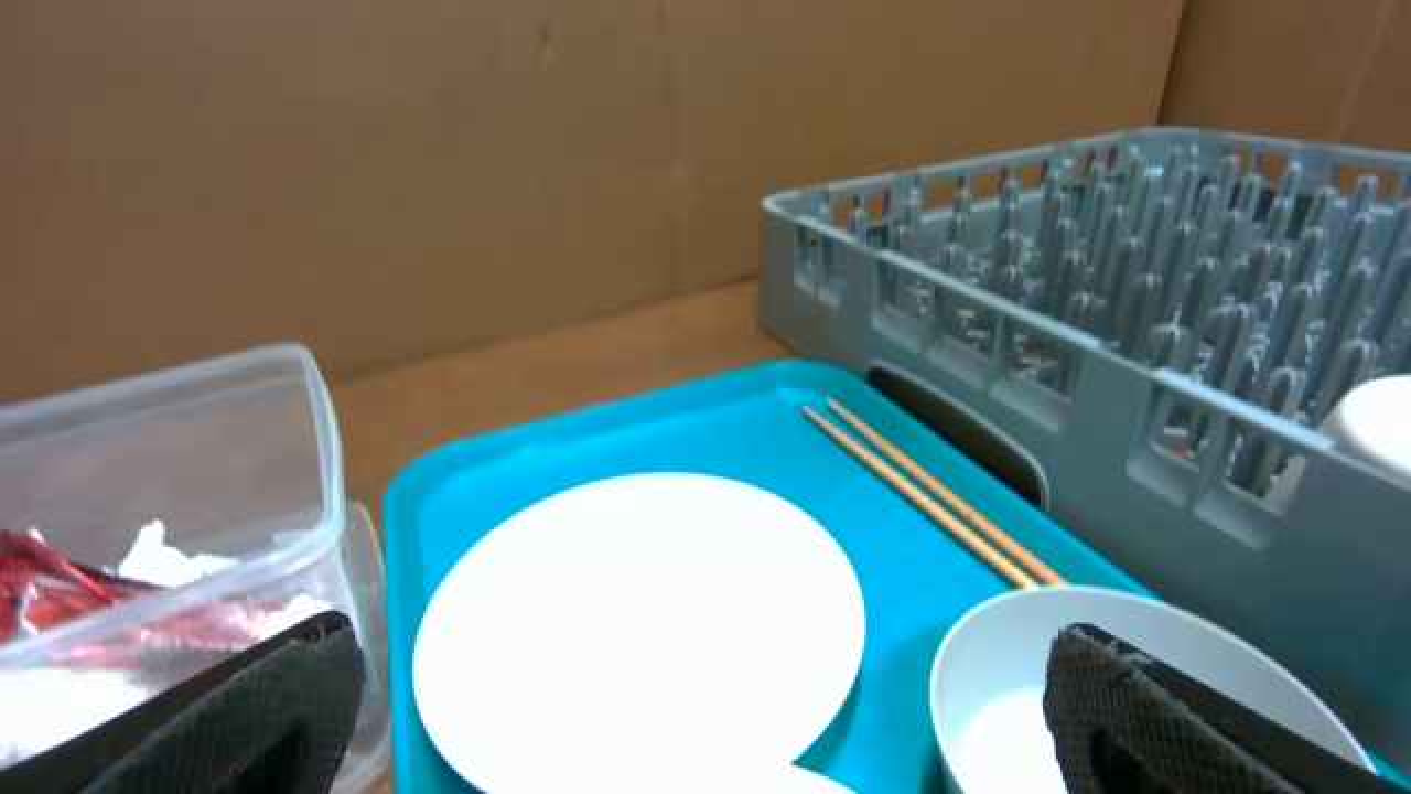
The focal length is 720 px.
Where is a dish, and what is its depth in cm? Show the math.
Location: (644, 627)
Edges: (416, 651), (861, 604)
Apparent size = √((861 − 416)² + (651 − 604)²) = 447 px
Real size ≈ 18.3 cm
Depth = focal length × real size / apparent size = 720 × 18.3 / 447 = 29.5 cm
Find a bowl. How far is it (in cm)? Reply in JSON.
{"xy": [993, 658], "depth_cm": 26.7}
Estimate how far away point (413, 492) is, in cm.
41.1
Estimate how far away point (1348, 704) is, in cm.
25.5
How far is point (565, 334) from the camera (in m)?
0.623
